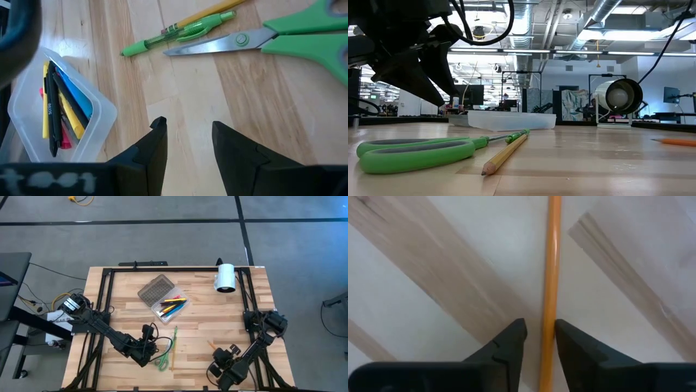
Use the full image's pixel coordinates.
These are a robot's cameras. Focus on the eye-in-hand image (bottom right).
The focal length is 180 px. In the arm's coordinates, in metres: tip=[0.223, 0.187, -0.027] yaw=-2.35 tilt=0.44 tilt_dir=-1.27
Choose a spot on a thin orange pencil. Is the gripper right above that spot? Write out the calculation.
Thin orange pencil: pixel (552, 261)
Going straight down, the gripper lands at: (539, 325)
Error right in the image ≈ 0.005 m
Error up in the image ≈ 0.037 m
Image right, in the arm's axes = (cos(yaw), sin(yaw)) = (cos(-2.35), sin(-2.35)) = (-0.703, -0.711)
Image up, in the arm's axes = (-sin(yaw), cos(yaw)) = (0.711, -0.703)
Move = error right × image right + error up × image up = 0.005 × (-0.703, -0.711) + 0.037 × (0.711, -0.703) = (0.023, -0.030) m
New position = tip + move = (0.223, 0.187) + (0.023, -0.030) = (0.246, 0.157) m
Distance to move = √(0.023² + (-0.030)²) = 0.038 m
Lined up (within 0.02 m)? 0.038 ≥ 0.02, so no
